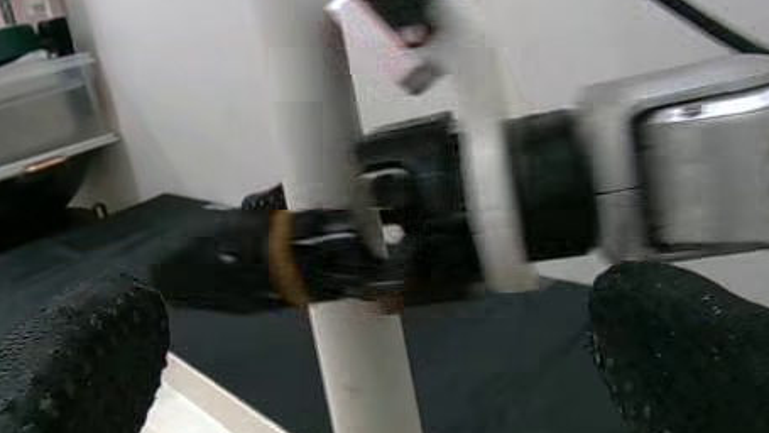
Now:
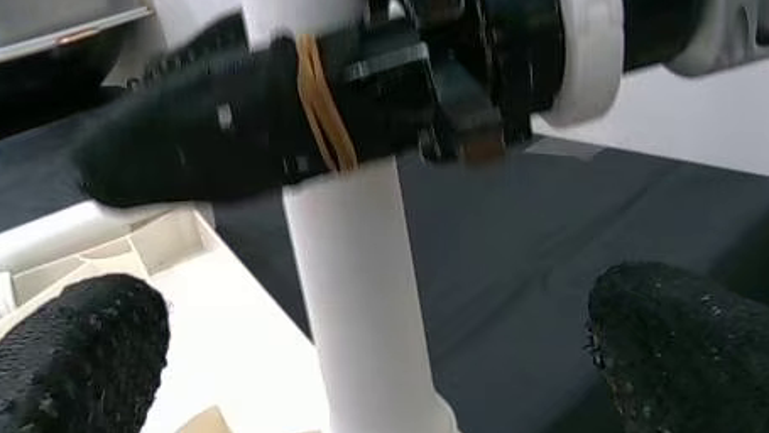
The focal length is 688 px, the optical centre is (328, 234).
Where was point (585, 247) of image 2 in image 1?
[538, 383]
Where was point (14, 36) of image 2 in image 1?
out of view
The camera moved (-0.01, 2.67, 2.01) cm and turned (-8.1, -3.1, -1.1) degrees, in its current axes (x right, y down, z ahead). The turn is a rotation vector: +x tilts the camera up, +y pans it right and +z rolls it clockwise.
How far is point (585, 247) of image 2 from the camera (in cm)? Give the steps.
Same point in image 1: (538, 383)
Lens distortion: small
Without the rotation = (538, 383) rotated by (8.1, 3.1, 1.1) degrees = (573, 290)
Shift in y = 290 - 247 = 43 px
Pixels from centre = 290 - 234 = 56 px
Depth = (focal length · move down - pixels from centre · move ahead) / shift = (688 · 2.67 - 56 · 2.01) / 43 = (1836.96 - 112.56) / 43 = 1724.4 / 43 = 40.1 cm
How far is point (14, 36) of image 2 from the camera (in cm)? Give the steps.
Same point in image 1: out of view, so can't triangulate
Depth ≈ 88.7 cm
